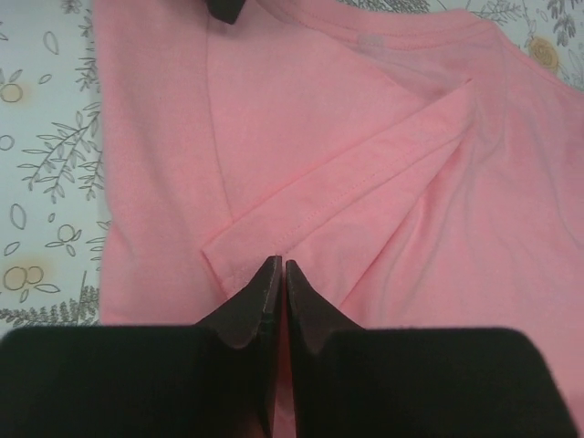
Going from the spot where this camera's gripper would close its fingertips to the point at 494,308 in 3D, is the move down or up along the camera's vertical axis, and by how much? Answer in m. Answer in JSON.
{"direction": "down", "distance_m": 0.030}

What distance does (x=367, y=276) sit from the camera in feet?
0.573

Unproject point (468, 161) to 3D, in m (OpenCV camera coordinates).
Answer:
(0.108, -0.035, 0.209)

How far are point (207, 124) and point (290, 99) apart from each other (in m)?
0.045

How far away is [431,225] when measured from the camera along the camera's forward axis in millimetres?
195

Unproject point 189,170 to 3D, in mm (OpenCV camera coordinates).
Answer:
(-42, -23, 159)

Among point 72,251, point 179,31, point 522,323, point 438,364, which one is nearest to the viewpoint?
point 438,364

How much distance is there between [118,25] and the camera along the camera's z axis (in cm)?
15.8

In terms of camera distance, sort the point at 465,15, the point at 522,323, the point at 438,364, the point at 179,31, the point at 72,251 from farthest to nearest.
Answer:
the point at 465,15
the point at 522,323
the point at 179,31
the point at 72,251
the point at 438,364

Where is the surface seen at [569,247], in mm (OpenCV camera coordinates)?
(178, 16, 220)

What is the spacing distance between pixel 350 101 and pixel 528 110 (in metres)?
0.134

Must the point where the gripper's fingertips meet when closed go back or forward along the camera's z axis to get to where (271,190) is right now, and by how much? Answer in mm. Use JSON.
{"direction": "forward", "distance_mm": 21}

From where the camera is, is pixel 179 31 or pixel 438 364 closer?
pixel 438 364

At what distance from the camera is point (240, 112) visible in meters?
0.173

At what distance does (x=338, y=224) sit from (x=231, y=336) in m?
0.108

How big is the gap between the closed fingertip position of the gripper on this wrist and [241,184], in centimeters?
4.4

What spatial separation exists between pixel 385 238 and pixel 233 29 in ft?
0.425

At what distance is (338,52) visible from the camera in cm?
19.4

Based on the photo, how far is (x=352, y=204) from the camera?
175mm

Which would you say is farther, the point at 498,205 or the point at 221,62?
the point at 498,205

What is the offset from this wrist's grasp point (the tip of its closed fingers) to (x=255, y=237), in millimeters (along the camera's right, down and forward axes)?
(-11, -11, 11)

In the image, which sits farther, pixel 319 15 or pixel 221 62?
pixel 319 15

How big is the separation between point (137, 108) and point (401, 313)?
157 millimetres

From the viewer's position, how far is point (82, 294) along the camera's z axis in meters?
0.142

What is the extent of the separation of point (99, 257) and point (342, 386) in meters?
0.142

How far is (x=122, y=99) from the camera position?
15.2cm

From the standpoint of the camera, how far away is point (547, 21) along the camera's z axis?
0.848 feet
